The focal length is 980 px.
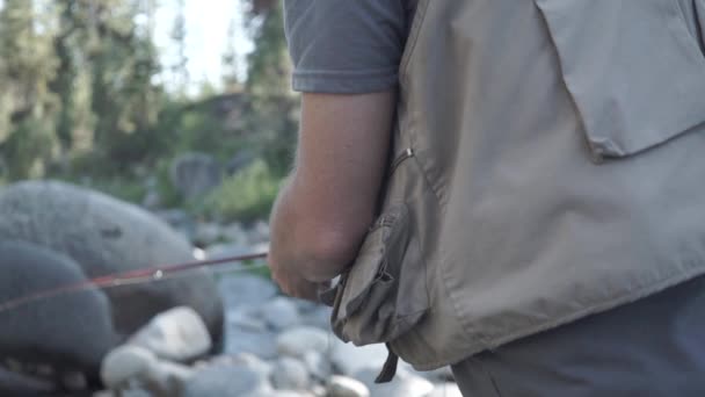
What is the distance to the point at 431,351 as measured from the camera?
1226 mm

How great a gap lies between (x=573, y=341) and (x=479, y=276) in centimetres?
13

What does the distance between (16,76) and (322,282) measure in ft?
61.6

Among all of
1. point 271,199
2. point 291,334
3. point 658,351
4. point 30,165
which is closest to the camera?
point 658,351

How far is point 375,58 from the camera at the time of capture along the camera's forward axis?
1.18 metres

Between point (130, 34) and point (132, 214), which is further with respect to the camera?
point (130, 34)

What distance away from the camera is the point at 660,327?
108cm

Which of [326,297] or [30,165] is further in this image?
[30,165]

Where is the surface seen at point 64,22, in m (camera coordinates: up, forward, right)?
(3.63, 20.22, -5.95)

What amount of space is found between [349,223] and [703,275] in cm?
43

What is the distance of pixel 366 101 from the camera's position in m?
1.20

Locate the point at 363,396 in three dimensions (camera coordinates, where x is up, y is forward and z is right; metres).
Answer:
(-0.49, 2.42, 0.03)

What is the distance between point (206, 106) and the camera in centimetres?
2145

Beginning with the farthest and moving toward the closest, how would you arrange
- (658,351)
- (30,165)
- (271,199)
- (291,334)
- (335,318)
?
1. (30,165)
2. (271,199)
3. (291,334)
4. (335,318)
5. (658,351)

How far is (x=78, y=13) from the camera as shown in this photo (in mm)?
20297

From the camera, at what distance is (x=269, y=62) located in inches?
696

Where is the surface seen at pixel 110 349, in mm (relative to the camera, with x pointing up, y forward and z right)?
(-908, 5879, -1451)

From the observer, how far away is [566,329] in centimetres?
111

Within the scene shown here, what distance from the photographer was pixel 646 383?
107cm

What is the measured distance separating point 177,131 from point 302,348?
1507 cm

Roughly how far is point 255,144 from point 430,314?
1720 centimetres

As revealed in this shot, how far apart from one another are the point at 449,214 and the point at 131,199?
18474 millimetres

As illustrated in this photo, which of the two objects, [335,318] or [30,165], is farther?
[30,165]
